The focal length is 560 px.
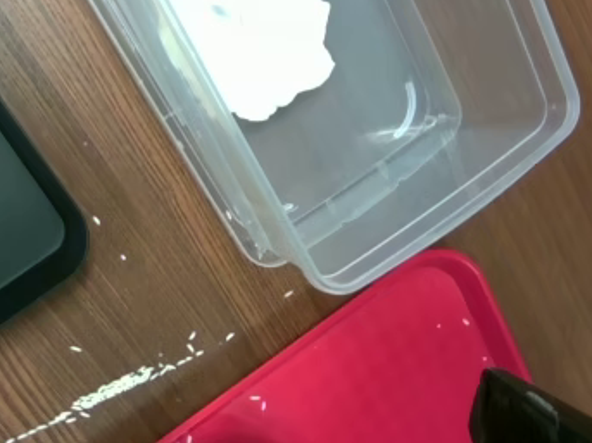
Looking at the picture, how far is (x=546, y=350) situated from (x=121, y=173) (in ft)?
1.197

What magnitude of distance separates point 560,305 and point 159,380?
1.072 feet

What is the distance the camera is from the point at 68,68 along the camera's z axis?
0.990ft

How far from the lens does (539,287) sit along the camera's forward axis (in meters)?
0.475

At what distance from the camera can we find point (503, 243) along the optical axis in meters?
0.455

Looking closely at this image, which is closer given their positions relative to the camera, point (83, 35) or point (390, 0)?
point (83, 35)

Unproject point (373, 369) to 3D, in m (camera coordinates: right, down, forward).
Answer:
(0.052, 0.104, 0.412)

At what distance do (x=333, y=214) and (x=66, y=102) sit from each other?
0.185m

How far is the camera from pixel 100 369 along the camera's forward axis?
0.327 meters

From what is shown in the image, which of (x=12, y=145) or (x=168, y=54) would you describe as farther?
(x=168, y=54)

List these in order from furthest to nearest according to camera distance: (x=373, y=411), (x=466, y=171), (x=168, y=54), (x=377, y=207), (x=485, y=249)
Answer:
(x=485, y=249)
(x=373, y=411)
(x=377, y=207)
(x=466, y=171)
(x=168, y=54)

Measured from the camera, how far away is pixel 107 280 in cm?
32.3

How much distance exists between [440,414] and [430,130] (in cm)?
21.0

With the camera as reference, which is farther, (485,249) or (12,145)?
(485,249)

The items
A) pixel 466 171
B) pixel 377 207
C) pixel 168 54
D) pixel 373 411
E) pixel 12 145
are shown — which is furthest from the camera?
pixel 373 411

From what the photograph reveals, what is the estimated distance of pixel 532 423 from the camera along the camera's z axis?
8.6 cm

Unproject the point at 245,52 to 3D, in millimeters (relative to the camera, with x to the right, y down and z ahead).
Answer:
(-30, -99, 323)

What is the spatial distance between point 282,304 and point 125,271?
0.352ft

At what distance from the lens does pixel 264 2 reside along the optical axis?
31.4 centimetres

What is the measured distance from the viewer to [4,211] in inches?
11.43

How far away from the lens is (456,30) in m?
0.368

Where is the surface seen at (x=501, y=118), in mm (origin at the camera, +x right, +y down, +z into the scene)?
(123, -64, 364)

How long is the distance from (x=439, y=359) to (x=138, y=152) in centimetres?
26.7
